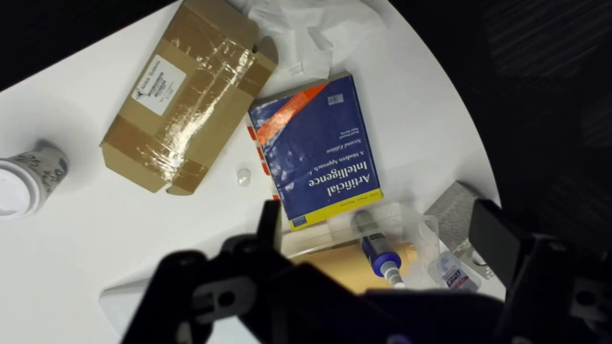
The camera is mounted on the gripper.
the spot at pixel 388,221 compared to the spot at pixel 163,128, nearer:
the spot at pixel 163,128
the sanitizer bottle @ 453,275 depth value:
73.3 cm
nearest pick (the spot at pixel 314,184, the spot at pixel 513,146):
the spot at pixel 314,184
Euclidean distance the sanitizer bottle @ 453,275 to the spot at pixel 562,108:
137.4 cm
the spot at pixel 482,52 depth value:
150.0 cm
